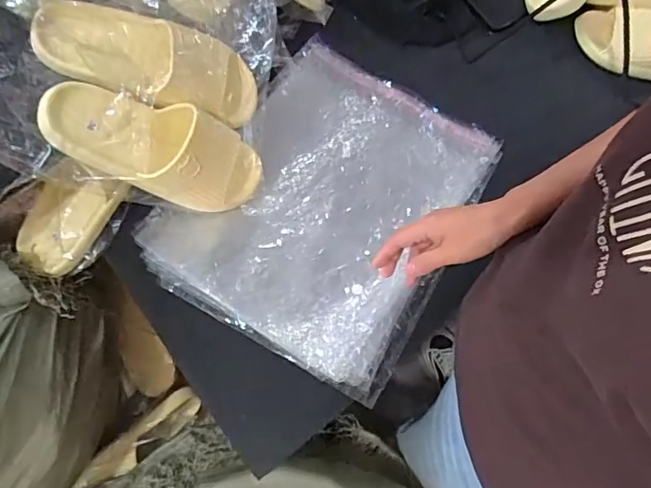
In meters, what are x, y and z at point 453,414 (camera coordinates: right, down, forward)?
(0.134, 0.180, 0.533)

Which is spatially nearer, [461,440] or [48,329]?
[461,440]

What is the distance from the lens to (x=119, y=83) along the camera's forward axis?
0.551 metres

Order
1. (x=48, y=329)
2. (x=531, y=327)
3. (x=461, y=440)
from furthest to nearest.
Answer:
(x=48, y=329) → (x=461, y=440) → (x=531, y=327)

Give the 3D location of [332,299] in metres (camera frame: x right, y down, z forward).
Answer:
(0.008, 0.063, 0.572)

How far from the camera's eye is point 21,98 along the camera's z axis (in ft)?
1.680

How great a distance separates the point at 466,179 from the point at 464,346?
0.809 feet

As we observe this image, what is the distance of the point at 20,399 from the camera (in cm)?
56.6

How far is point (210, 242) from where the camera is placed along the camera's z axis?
1.959 feet

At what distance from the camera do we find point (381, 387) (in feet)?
1.855

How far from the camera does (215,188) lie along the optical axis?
59.0cm

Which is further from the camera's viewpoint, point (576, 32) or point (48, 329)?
point (576, 32)

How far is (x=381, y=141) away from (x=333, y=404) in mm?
346

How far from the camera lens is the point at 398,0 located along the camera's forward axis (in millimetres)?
775

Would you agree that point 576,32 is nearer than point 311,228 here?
No

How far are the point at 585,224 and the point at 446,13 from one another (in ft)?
1.850

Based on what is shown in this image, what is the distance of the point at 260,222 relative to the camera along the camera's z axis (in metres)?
0.618

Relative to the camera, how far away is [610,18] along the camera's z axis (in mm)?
795

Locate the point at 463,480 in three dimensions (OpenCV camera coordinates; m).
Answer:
(0.142, 0.246, 0.526)

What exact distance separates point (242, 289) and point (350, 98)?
1.058ft

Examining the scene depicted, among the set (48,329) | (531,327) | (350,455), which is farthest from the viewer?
(350,455)

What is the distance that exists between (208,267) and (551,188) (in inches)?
14.65

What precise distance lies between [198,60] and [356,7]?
0.313 metres
